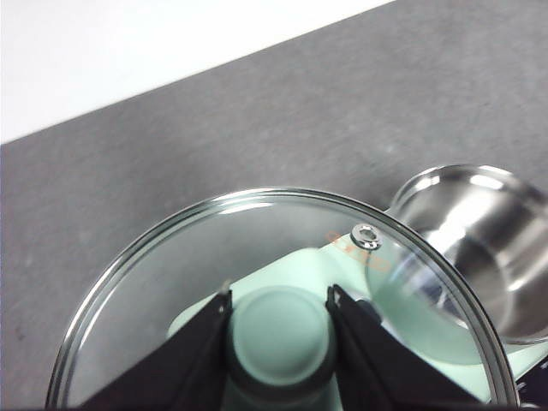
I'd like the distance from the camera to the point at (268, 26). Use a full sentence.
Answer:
The point at (268, 26) lies at roughly 24.7 inches from the camera.
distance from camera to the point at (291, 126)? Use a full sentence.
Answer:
In camera coordinates, the point at (291, 126) has a depth of 22.1 inches.
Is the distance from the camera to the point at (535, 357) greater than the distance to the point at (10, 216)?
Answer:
No
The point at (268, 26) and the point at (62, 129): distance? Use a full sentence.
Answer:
The distance from the point at (268, 26) to the point at (62, 129) is 13.7 inches.
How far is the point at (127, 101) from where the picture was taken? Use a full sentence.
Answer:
The point at (127, 101) has a depth from the camera of 22.9 inches.
